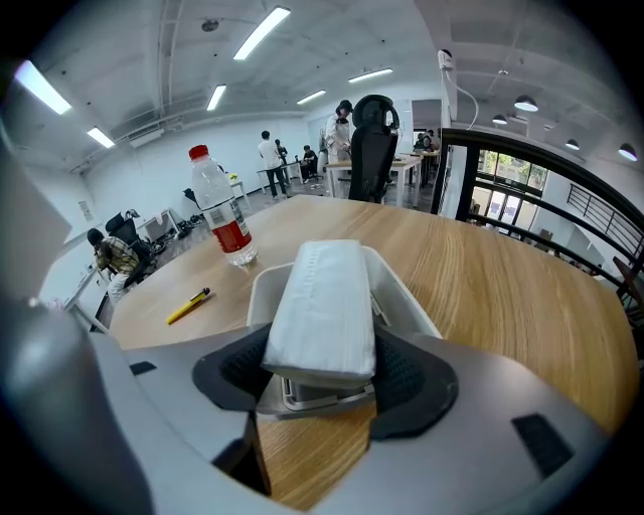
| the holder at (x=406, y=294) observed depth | 4.2 in |
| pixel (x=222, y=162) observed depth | 147.0 in |
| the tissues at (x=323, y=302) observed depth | 3.2 in |
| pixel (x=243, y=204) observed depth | 148.6 in |
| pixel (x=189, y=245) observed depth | 95.0 in |
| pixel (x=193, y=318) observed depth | 7.3 in |
